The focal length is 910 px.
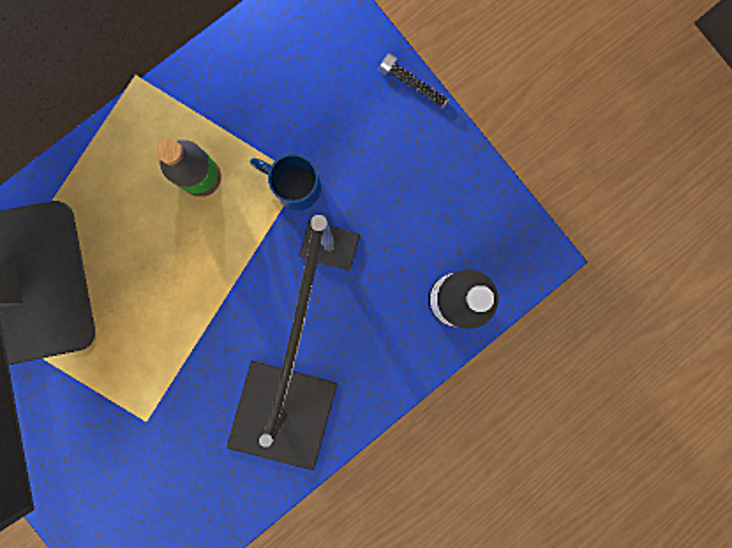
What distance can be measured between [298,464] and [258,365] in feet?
0.50

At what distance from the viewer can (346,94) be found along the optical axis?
1.36 metres

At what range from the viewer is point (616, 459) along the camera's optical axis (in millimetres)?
2124

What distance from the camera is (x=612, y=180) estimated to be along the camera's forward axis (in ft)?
7.04

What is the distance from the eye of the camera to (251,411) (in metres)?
1.33

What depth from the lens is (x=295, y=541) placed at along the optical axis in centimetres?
211.1

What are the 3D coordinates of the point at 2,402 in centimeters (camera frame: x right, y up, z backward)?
(-45.2, -16.0, -117.4)

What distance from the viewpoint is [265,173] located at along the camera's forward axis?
4.355ft

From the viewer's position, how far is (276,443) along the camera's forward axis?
1.33 meters

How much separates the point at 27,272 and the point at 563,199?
125.9 centimetres

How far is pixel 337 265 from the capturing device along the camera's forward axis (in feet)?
4.39

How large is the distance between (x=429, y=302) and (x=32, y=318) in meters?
0.57

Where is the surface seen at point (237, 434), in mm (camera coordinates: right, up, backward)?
(-183, -229, -1329)

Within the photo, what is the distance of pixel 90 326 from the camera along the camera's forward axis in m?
1.34

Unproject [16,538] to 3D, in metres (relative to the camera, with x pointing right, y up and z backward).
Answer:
(-0.776, -0.588, -2.106)
